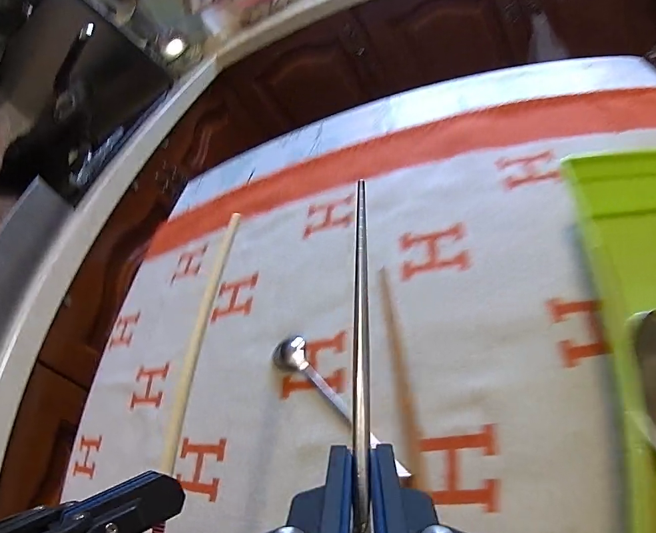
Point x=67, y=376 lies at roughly 17 in from the camera.
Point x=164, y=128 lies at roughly 28 in from the camera.
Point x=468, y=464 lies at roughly 7 in from the camera.
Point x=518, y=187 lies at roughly 11 in from the camera.
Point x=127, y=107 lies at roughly 36 in from the camera.
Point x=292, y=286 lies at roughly 13 in from the camera.
